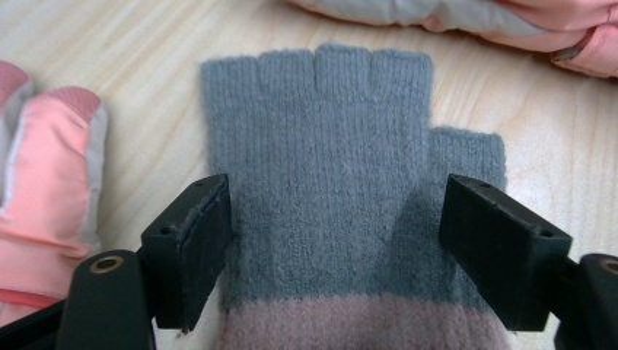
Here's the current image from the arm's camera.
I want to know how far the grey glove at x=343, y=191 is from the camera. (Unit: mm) about 117 millimeters
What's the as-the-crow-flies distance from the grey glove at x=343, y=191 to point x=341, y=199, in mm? about 3 millimeters
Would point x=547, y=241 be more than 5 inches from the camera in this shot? no
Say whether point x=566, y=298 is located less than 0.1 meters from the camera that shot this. yes
